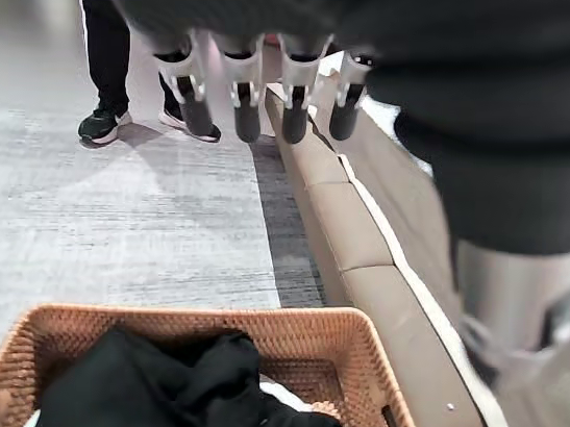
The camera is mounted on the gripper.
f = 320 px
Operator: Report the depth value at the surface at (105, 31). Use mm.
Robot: About 971 millimetres.
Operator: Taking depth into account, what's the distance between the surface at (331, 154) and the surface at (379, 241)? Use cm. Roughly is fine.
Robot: About 34 centimetres.
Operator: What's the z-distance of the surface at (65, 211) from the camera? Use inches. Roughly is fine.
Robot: About 32 inches.
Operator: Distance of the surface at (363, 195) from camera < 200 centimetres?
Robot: Yes.
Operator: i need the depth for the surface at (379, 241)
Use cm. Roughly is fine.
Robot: About 57 centimetres.
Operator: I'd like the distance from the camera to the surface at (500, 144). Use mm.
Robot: About 64 millimetres.
